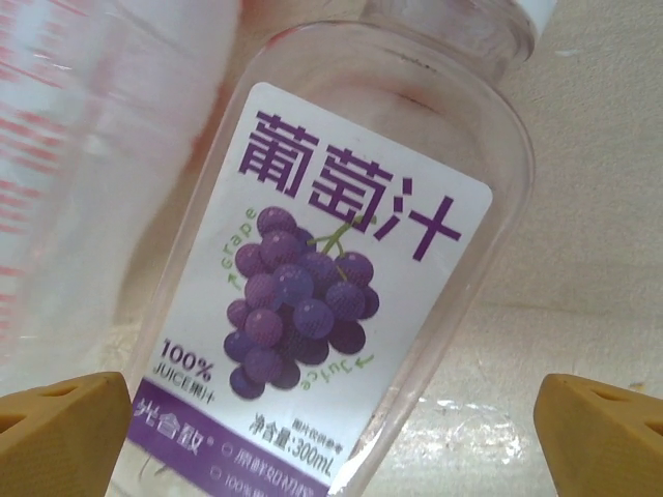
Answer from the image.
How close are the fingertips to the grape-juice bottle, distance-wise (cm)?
Approximately 4.7 cm.

